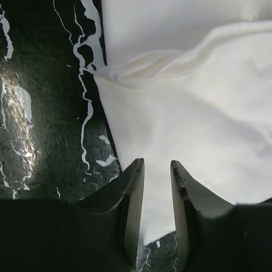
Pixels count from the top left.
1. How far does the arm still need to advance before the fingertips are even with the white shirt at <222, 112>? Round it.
Looks like 6 cm.
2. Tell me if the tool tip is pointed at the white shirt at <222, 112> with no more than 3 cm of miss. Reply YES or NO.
NO.
